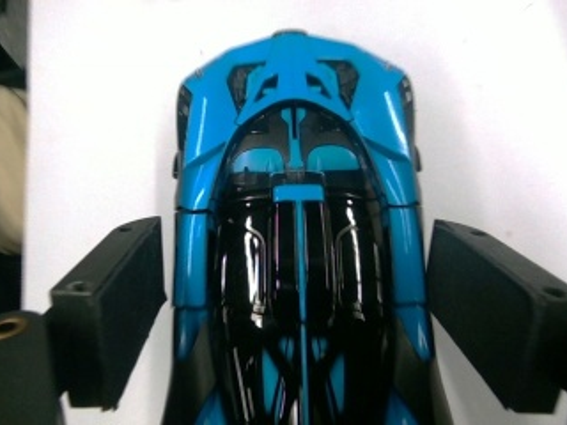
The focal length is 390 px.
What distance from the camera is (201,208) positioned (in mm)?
98

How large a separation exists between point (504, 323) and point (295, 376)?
0.038 metres

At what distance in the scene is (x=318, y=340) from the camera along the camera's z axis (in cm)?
7.4

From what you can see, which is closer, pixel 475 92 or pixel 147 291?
pixel 147 291

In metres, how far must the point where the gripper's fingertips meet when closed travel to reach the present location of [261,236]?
0.030

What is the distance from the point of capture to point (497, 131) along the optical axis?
13.3cm

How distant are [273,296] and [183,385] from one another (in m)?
0.025

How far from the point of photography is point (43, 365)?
0.047 metres

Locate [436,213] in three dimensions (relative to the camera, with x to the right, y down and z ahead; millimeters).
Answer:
(48, 0, 125)

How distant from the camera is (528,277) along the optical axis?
0.067m

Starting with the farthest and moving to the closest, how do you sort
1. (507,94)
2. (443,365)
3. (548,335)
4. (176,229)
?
(507,94) → (443,365) → (176,229) → (548,335)

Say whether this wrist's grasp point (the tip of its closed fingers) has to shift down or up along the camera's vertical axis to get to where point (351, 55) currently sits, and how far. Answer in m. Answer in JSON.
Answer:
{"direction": "up", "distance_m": 0.053}

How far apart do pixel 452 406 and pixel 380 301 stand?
0.056 meters

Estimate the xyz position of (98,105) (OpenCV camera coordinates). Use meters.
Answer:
(-0.068, -0.039, 0.137)

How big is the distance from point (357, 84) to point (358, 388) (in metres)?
0.079

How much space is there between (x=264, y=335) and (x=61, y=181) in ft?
0.322

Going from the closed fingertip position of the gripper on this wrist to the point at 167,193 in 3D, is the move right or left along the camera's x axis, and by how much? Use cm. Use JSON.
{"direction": "left", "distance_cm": 4.0}

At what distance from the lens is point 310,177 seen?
98 millimetres

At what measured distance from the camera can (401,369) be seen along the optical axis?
7.6 cm

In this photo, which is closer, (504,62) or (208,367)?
(208,367)

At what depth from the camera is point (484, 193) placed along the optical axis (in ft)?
0.416

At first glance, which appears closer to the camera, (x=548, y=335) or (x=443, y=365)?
(x=548, y=335)

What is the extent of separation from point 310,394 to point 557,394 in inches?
1.58

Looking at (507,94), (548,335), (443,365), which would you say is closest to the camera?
(548,335)

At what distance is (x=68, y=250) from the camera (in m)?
0.123

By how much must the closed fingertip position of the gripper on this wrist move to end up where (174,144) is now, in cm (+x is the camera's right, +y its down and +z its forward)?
(-3.9, -3.0, 2.0)

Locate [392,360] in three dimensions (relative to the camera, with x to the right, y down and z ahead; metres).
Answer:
(0.021, 0.029, 0.076)
